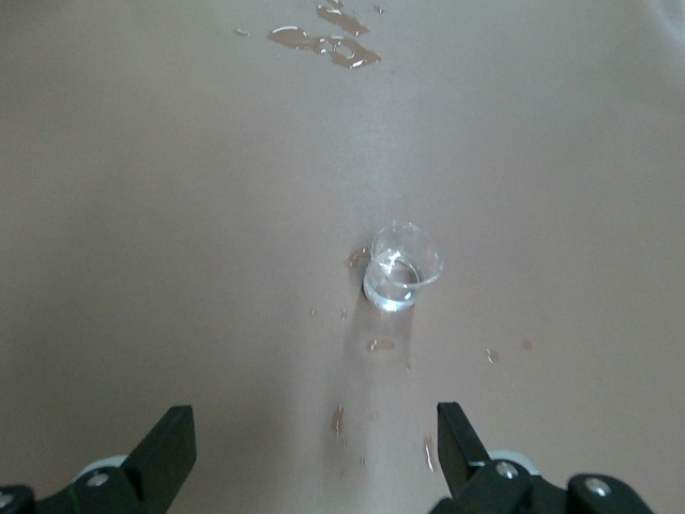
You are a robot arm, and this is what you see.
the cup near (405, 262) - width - 55 millimeters
